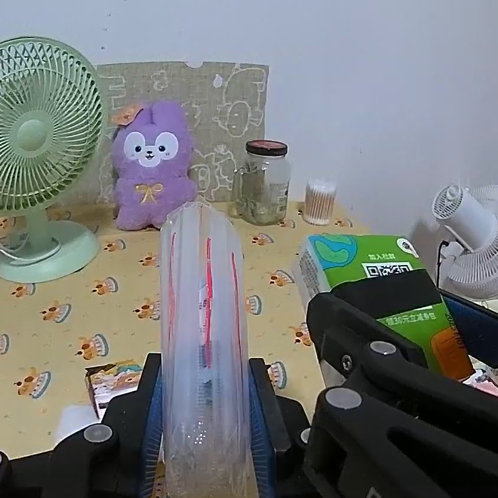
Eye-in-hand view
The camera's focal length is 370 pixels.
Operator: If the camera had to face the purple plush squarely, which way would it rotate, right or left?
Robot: Left
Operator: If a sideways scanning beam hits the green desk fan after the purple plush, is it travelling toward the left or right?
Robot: Left
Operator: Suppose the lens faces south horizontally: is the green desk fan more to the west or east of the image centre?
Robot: East
